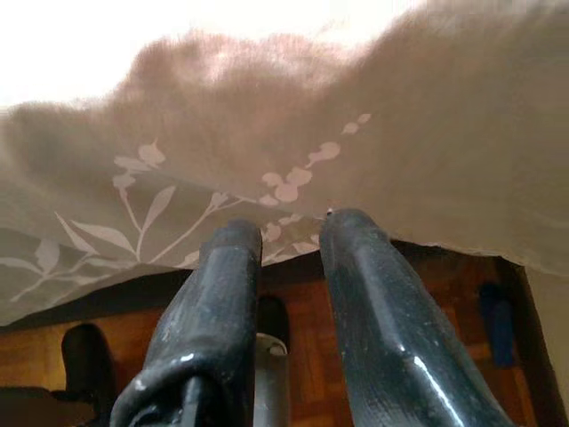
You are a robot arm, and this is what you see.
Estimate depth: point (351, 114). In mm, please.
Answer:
Somewhere near 156 mm.
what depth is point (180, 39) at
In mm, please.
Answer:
Maybe 136 mm.
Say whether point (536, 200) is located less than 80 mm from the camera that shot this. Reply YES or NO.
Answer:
NO.
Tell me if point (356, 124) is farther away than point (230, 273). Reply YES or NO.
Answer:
YES.
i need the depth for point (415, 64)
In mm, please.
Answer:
It's about 143 mm away.
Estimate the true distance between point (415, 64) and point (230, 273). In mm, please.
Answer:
Around 121 mm.
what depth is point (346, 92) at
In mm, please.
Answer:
About 147 mm from the camera.
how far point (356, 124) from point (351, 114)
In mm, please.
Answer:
About 7 mm, straight-line.
